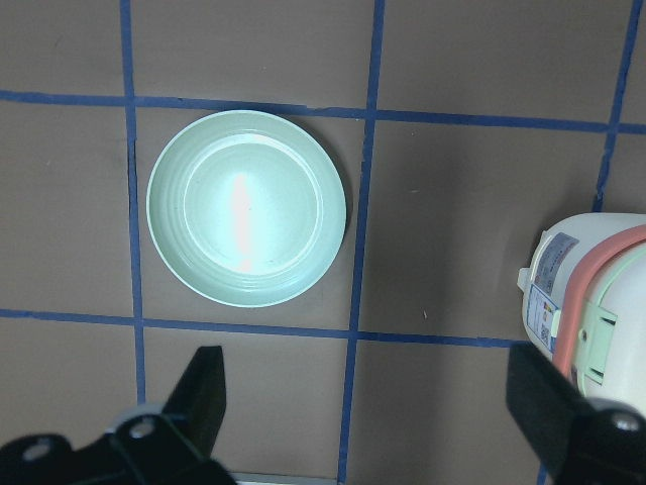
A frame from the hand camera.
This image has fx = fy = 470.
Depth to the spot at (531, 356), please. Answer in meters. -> 0.135 m from the camera.
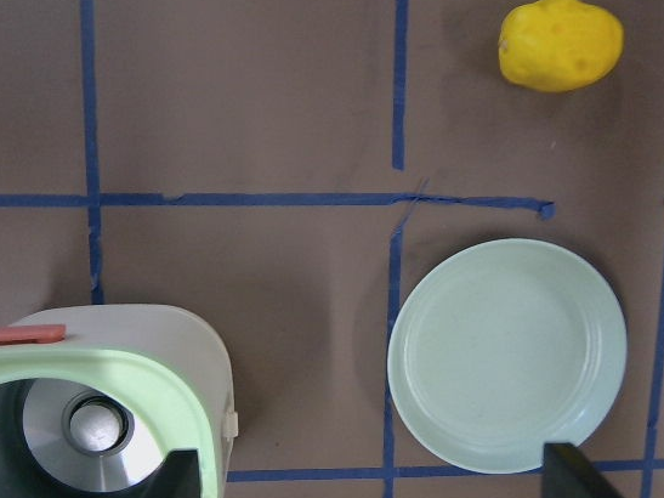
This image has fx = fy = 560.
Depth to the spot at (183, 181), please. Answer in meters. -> 0.447 m from the camera.
